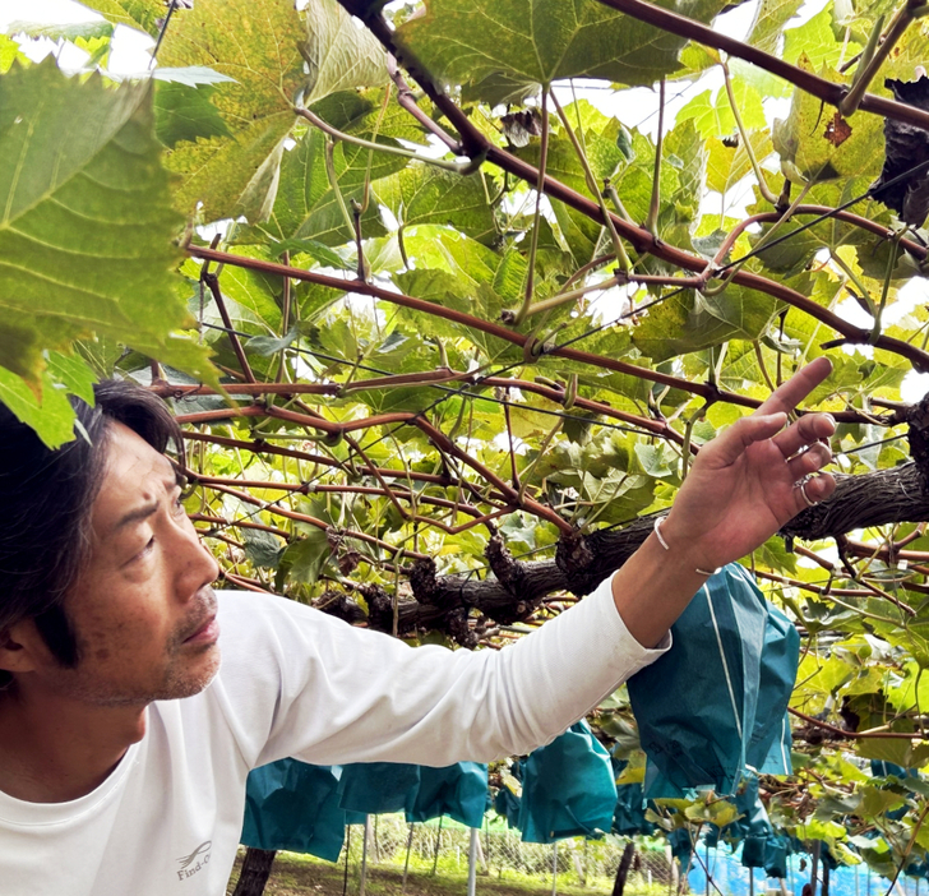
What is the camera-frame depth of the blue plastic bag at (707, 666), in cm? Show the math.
Edge pixels: (726, 565), (726, 794)
True span across the line of sight ≈ 26.5 cm
Apparent span = 794 - 565 = 229 px
Focal length ≈ 890 px
Depth = focal length × true span / apparent span = 890 × 26.5 / 229 = 103.0 cm
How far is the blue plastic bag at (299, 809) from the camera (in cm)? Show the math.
Edge pixels: (244, 813), (345, 812)
True span across the line of sight ≈ 28.9 cm
Apparent span = √((345 - 244)² + (813 - 812)²) = 101 px
Depth = focal length × true span / apparent span = 890 × 28.9 / 101 = 254.7 cm
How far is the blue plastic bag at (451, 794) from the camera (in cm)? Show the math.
Edge pixels: (407, 802), (487, 802)
True span across the line of sight ≈ 25.4 cm
Apparent span = 487 - 407 = 80 px
Depth = focal length × true span / apparent span = 890 × 25.4 / 80 = 282.6 cm
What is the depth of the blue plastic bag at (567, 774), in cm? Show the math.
Edge pixels: (579, 721), (578, 835)
True span across the line of sight ≈ 34.7 cm
Apparent span = √((579 - 578)² + (835 - 721)²) = 114 px
Depth = focal length × true span / apparent span = 890 × 34.7 / 114 = 270.9 cm
